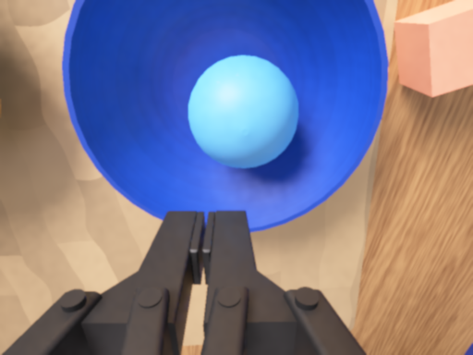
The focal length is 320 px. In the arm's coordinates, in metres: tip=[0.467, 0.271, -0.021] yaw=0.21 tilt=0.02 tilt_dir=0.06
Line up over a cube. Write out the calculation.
Cube: at (436, 48)
Going straight down, the gripper lands at: (216, 150)
Offset right in the image ≈ 0.105 m
Offset up in the image ≈ 0.042 m
Image right, in the arm's axes = (cos(yaw), sin(yaw)) = (cos(0.21), sin(0.21)) = (0.978, 0.208)
Image up, in the arm's axes = (-sin(yaw), cos(yaw)) = (-0.208, 0.978)
Move = offset right × image right + offset up × image up = 0.105 × (0.978, 0.208) + 0.042 × (-0.208, 0.978) = (0.094, 0.063) m
Goal = tip + move = (0.467, 0.271) + (0.094, 0.063) = (0.561, 0.334) m
Distance to move = √(0.094² + 0.063²) = 0.113 m
Already lined up (within 0.02 m)? 0.113 ≥ 0.02, so no
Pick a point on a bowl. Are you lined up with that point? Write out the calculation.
Bowl: at (158, 70)
Going straight down, the gripper lands at: (216, 150)
Offset right in the image ≈ -0.035 m
Offset up in the image ≈ 0.029 m
Image right, in the arm's axes = (cos(yaw), sin(yaw)) = (cos(0.21), sin(0.21)) = (0.978, 0.208)
Image up, in the arm's axes = (-sin(yaw), cos(yaw)) = (-0.208, 0.978)
Move = offset right × image right + offset up × image up = -0.035 × (0.978, 0.208) + 0.029 × (-0.208, 0.978) = (-0.040, 0.021) m
Goal = tip + move = (0.467, 0.271) + (-0.040, 0.021) = (0.427, 0.292) m
Distance to move = √((-0.040)² + 0.021²) = 0.045 m
Lined up (within 0.02 m)? 0.045 ≥ 0.02, so no
